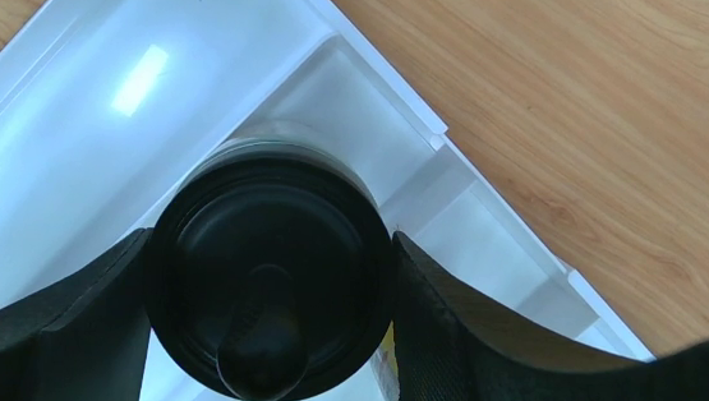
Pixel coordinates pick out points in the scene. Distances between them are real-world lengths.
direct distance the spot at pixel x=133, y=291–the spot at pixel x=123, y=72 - 5.5 inches
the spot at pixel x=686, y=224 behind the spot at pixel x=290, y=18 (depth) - 1.9 inches
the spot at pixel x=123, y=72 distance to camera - 8.8 inches
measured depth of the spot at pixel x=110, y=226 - 9.4 inches
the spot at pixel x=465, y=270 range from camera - 10.3 inches
